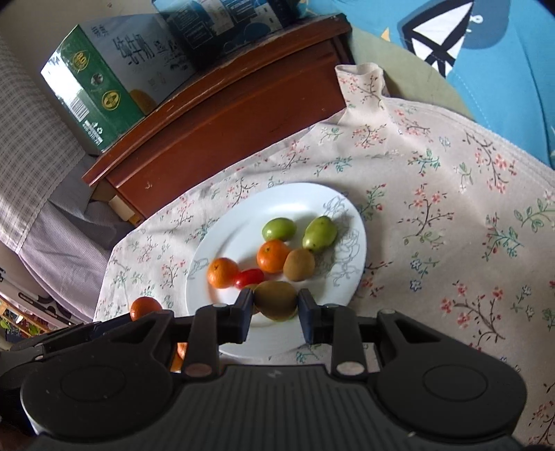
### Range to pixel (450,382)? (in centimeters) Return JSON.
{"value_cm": 4.4}

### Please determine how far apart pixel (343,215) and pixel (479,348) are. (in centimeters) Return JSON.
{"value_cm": 17.3}

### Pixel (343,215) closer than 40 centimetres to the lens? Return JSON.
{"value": true}

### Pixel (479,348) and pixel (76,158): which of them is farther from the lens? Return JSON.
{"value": "pixel (76,158)"}

